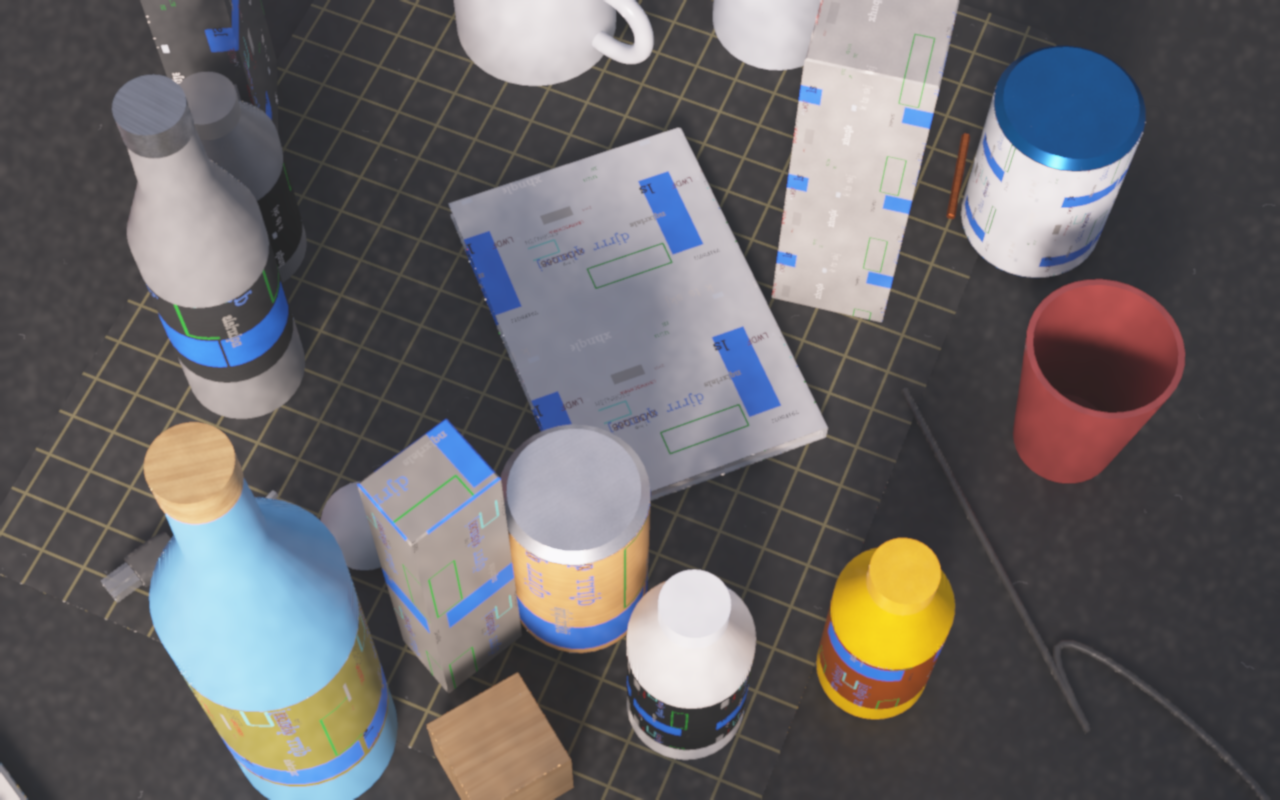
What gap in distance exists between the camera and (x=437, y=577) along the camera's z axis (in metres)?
0.81

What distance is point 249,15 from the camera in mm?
991

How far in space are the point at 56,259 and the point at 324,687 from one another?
371mm

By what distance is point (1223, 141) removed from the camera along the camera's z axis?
107.4 cm

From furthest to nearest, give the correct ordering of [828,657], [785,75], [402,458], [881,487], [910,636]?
[785,75], [881,487], [828,657], [910,636], [402,458]

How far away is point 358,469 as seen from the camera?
0.98 m

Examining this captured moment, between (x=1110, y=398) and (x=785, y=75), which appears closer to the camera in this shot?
(x=1110, y=398)

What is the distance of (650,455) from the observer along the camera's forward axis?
97.1 cm

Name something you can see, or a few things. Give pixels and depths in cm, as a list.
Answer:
- bottle [689,665]: 82.2 cm
- box [859,149]: 88.8 cm

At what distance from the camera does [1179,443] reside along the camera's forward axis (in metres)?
0.99

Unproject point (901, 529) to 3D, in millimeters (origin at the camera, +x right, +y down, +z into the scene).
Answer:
(130, 64, 969)

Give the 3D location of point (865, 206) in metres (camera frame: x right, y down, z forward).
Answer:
(0.107, -0.092, 0.927)

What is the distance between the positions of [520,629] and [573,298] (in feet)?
0.60

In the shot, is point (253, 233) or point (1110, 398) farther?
point (1110, 398)

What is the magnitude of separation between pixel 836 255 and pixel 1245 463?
0.764 feet

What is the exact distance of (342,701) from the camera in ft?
2.63

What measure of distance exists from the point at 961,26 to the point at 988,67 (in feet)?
0.10

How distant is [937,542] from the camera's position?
96.6 cm
